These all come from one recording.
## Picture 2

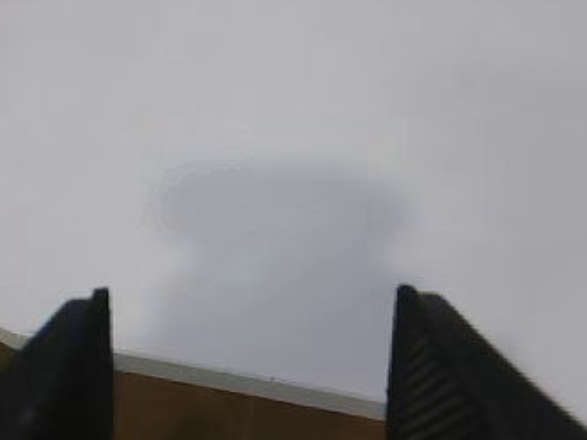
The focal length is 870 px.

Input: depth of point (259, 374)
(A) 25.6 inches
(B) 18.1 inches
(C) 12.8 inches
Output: C
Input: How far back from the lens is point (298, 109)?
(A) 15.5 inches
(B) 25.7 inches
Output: A
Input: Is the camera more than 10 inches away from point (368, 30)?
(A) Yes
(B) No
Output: A
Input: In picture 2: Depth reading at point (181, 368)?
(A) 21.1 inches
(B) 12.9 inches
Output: B
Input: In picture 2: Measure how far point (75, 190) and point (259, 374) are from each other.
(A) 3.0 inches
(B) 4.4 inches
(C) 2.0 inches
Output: B
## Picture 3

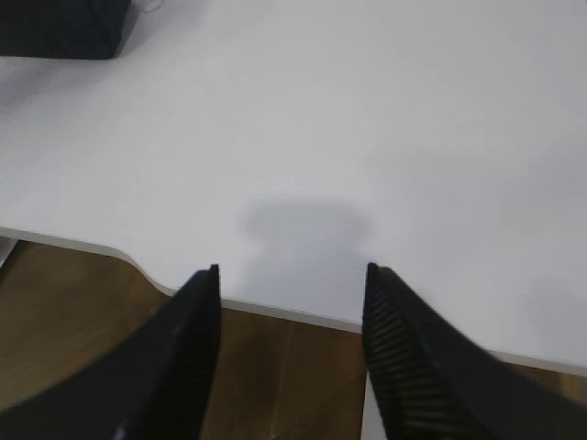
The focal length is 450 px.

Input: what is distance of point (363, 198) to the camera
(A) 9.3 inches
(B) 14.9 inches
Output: B
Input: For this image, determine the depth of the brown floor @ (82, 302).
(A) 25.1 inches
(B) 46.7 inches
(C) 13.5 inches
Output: B
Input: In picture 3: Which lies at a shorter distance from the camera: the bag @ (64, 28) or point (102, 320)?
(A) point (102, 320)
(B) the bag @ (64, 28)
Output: B
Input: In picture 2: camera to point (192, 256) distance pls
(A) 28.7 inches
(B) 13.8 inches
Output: B
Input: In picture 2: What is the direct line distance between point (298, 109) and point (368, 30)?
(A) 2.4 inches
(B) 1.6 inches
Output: A
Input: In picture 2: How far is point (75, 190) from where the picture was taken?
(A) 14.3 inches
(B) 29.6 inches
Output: A
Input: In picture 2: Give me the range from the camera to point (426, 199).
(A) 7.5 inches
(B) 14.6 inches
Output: B
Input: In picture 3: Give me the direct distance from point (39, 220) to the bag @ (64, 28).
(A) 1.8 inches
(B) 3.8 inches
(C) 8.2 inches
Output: C
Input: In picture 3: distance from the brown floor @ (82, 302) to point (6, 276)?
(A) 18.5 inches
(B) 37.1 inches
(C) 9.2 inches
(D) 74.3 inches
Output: C
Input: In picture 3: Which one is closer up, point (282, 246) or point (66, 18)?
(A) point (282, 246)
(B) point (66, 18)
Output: A
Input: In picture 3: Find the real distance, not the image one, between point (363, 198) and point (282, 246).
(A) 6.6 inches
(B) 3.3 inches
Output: B
